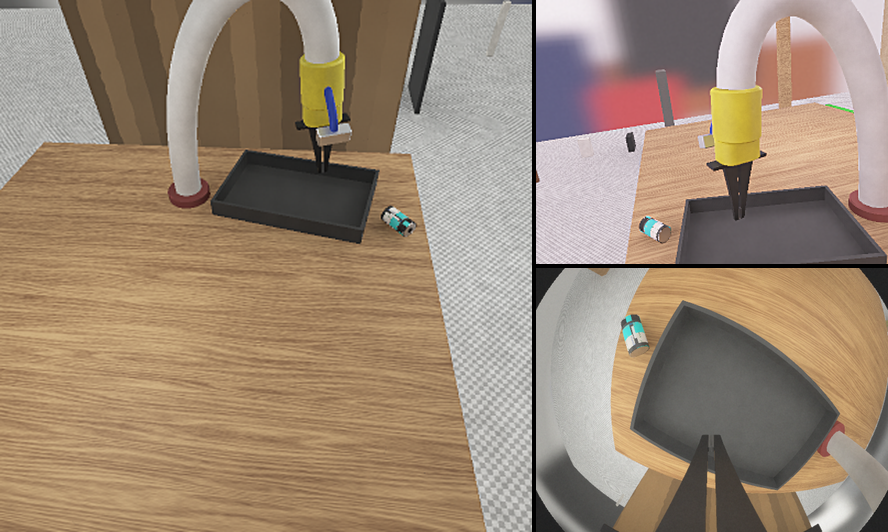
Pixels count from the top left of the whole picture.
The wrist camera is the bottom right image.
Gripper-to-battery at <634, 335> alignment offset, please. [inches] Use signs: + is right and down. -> [-4.2, -4.7]
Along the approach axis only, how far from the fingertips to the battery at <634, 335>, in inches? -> 1.6
